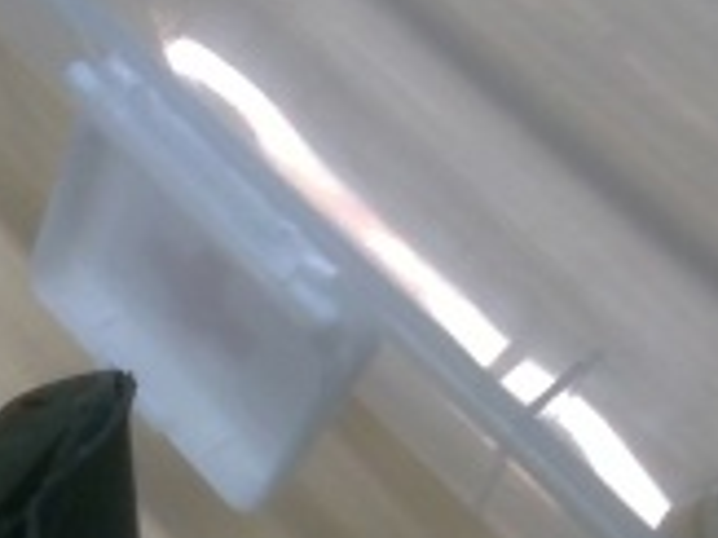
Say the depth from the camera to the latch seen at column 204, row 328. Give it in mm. 182 millimetres
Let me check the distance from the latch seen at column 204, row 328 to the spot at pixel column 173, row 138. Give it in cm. 4.1 centimetres
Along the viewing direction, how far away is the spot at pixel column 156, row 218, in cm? 18.0 centimetres
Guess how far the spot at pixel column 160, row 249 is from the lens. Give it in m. 0.182 metres
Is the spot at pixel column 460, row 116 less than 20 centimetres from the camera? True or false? false
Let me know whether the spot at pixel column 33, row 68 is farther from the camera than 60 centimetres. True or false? false
